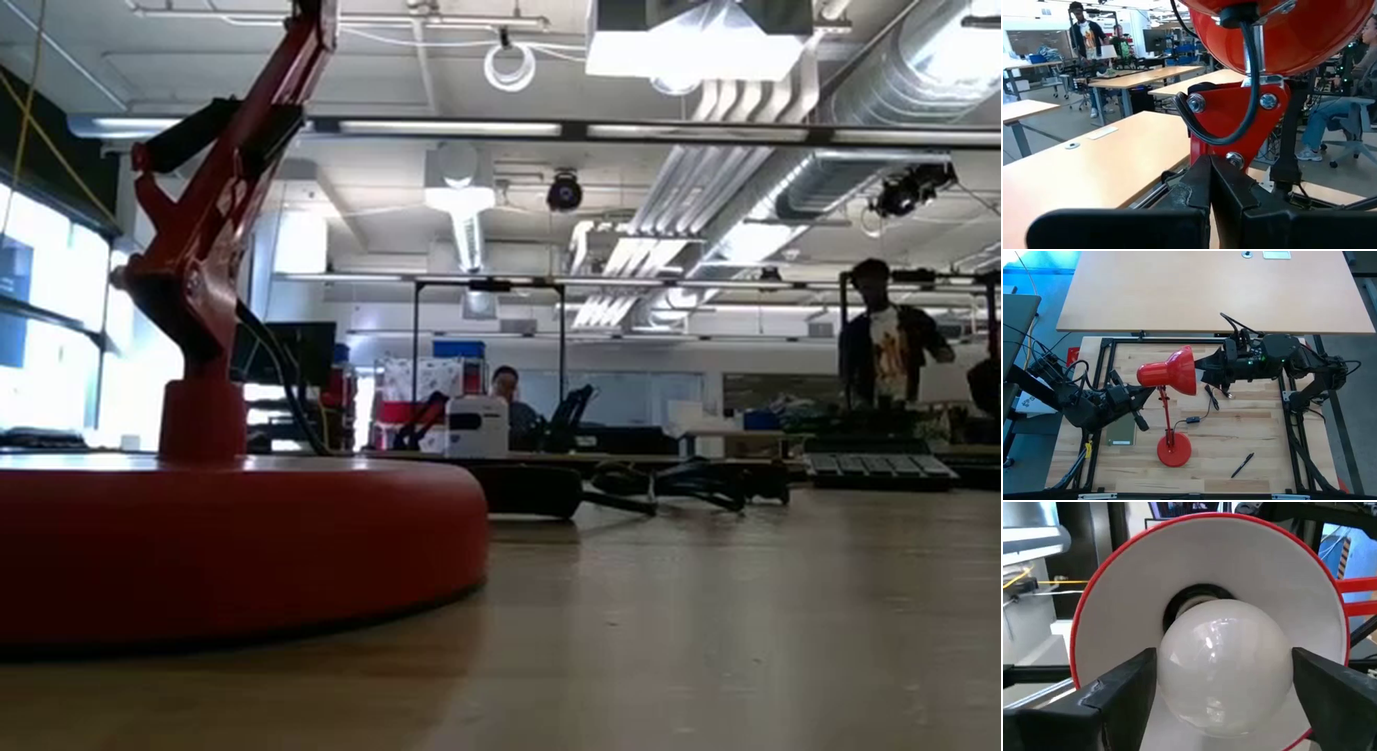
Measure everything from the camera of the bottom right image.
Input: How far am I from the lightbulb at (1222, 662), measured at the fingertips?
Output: I'd put it at 0.014 m.
